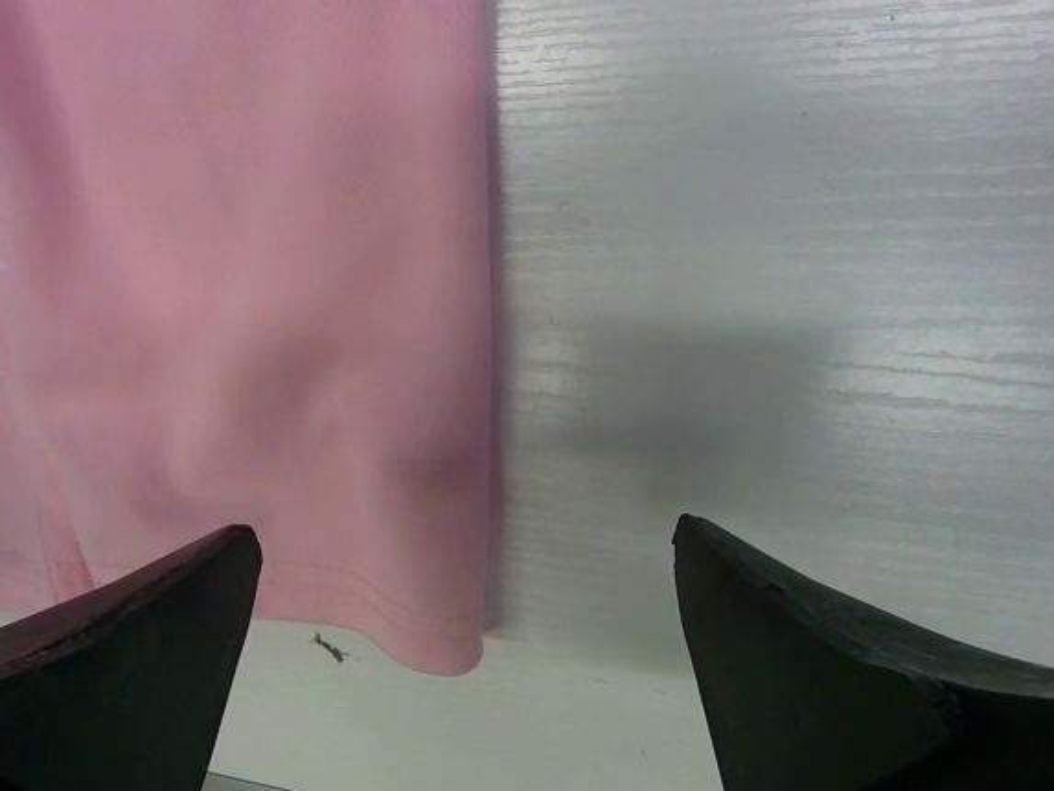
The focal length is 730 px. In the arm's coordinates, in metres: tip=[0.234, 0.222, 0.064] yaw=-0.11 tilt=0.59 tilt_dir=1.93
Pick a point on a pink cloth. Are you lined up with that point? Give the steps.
Pink cloth: at (194, 221)
Going straight down, the gripper lands at: (516, 466)
Error right in the picture: about -0.081 m
Error up in the picture: about 0.060 m
Picture right, in the arm's axes = (cos(yaw), sin(yaw)) = (cos(-0.11), sin(-0.11)) = (0.994, -0.110)
Picture up, in the arm's axes = (-sin(yaw), cos(yaw)) = (0.110, 0.994)
Move = error right * picture right + error up * picture up = -0.081 * (0.994, -0.110) + 0.060 * (0.110, 0.994) = (-0.074, 0.069) m
Target = tip + move = (0.234, 0.222) + (-0.074, 0.069) = (0.160, 0.291) m
Length of the move = sqrt((-0.074)^2 + 0.069^2) = 0.101 m
Lined up (within 0.02 m)? 0.101 >= 0.02, so no
